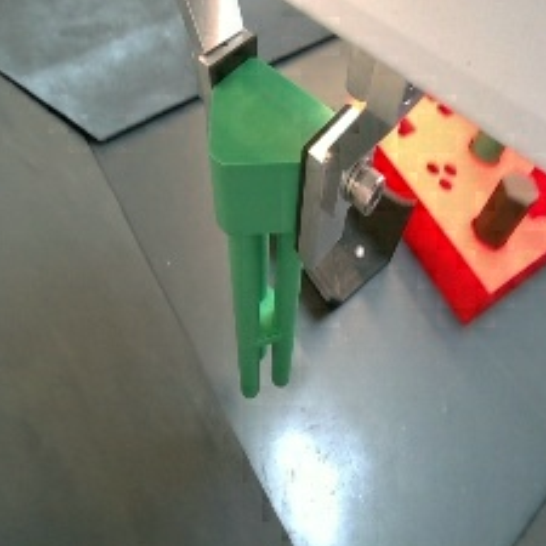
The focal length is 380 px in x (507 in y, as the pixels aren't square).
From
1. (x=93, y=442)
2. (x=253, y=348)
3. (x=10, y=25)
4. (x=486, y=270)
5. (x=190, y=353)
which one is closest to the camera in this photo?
(x=253, y=348)

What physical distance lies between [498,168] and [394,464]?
280mm

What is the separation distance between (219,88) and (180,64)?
15.66 inches

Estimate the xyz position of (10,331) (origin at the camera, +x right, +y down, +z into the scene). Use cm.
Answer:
(-16.0, 2.7, 22.2)

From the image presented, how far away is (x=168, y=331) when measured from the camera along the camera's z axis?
0.34 m

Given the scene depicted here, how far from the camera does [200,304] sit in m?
0.38

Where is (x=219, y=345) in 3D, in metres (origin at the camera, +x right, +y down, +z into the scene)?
(-0.051, 0.052, 0.361)

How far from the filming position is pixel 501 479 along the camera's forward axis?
0.34m

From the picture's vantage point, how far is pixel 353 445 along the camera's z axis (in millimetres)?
334

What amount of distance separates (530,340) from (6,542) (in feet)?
1.49

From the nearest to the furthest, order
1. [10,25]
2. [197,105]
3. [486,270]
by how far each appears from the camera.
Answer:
[486,270], [10,25], [197,105]

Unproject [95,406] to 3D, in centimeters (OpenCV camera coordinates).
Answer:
(-11.3, 6.4, 23.5)

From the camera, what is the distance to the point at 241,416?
1.098 feet

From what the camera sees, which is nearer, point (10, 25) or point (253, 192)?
point (253, 192)

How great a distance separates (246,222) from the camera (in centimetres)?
13.6

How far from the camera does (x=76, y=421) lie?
21.9 centimetres

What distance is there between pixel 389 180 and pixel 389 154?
0.073 ft

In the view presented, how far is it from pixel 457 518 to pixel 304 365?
0.16 metres

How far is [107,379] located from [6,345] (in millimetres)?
64

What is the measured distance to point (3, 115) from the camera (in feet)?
1.15

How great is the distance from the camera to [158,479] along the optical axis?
23.7 centimetres

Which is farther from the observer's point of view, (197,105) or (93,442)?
(197,105)

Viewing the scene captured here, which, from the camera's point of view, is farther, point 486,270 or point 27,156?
point 486,270
